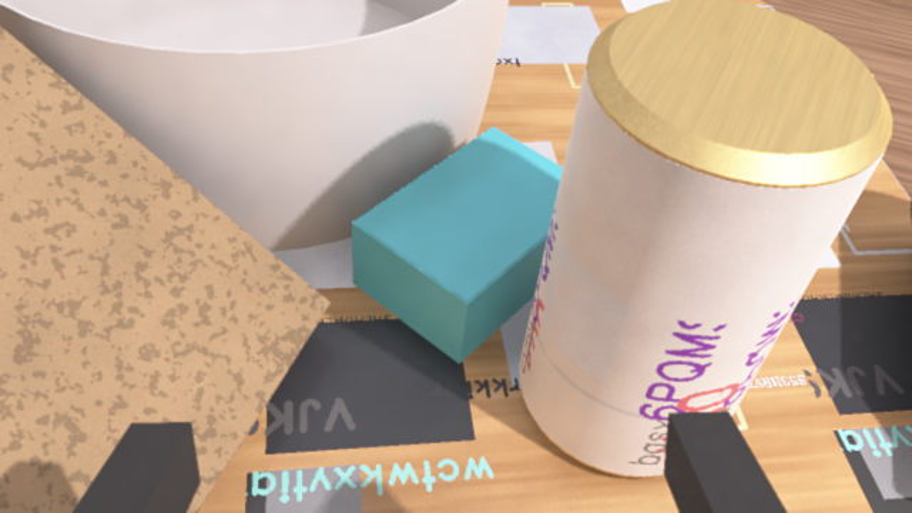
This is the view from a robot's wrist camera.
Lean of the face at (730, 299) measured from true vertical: 0 deg
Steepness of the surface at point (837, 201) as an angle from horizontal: 89 deg
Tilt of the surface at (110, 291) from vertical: 54 deg
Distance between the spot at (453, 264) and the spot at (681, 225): 98 mm
